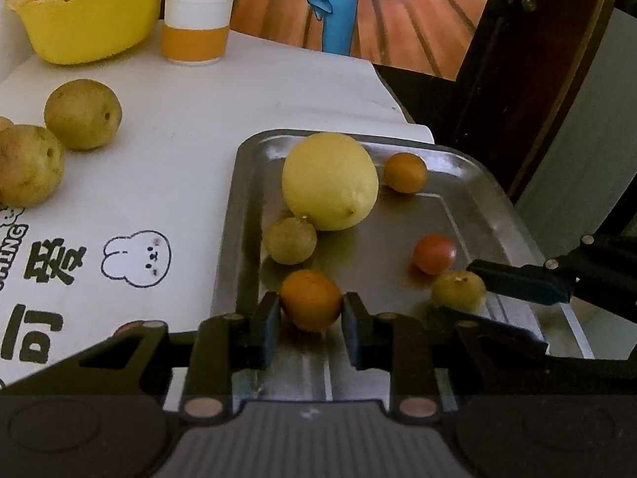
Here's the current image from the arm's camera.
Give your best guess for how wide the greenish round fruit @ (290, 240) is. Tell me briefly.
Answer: Around 0.028 metres, I'd say.
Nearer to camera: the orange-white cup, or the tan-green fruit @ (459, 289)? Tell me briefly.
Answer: Closer: the tan-green fruit
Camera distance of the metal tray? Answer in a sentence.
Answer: I'd say 0.228 metres.
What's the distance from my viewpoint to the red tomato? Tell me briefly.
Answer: Looks like 0.198 metres.
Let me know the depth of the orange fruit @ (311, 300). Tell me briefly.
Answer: 0.149 metres or so.
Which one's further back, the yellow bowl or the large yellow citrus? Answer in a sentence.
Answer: The yellow bowl is further away.
